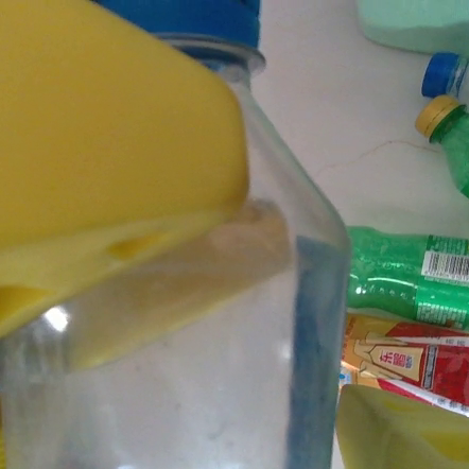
<question>If the image were mirrored left to right before planning, on which side, right or left, would the blue cap at (441, 68) appear?</question>
<answer>left</answer>
<question>If this photo were rotated 180 degrees, which would then sit nearer the top edge, the green bottle at (448, 281) or the blue cap at (441, 68)?</question>
<answer>the green bottle</answer>
